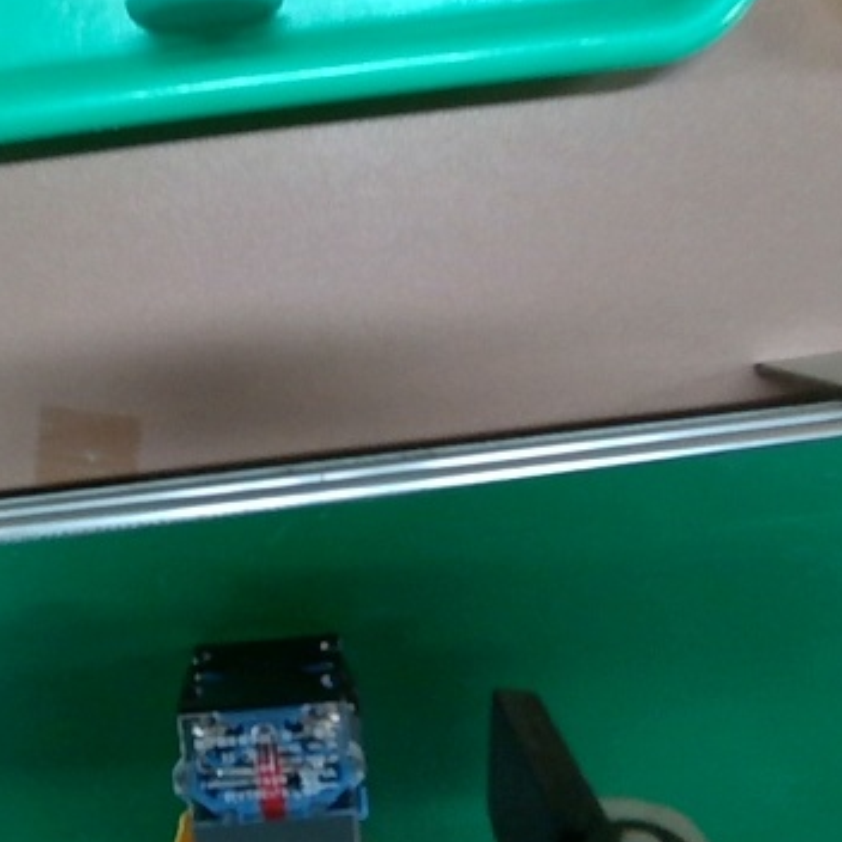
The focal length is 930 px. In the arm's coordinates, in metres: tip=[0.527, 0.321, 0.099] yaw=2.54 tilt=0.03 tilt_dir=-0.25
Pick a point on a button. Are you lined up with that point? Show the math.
Button: pixel (269, 771)
Spot straight below the gripper: (230, 695)
Gap right in the picture ≈ 0.007 m
Gap up in the picture ≈ -0.012 m
Picture right, in the arm's axes = (cos(yaw), sin(yaw)) = (cos(2.54), sin(2.54)) = (-0.824, 0.566)
Picture up, in the arm's axes = (-sin(yaw), cos(yaw)) = (-0.566, -0.824)
Move = gap right × picture right + gap up × picture up = 0.007 × (-0.824, 0.566) + (-0.012) × (-0.566, -0.824) = (0.001, 0.014) m
New position = tip + move = (0.527, 0.321) + (0.001, 0.014) = (0.528, 0.335) m
Length of the move = √(0.001² + 0.014²) = 0.014 m
Lined up (within 0.02 m)? 0.014 < 0.02, so yes
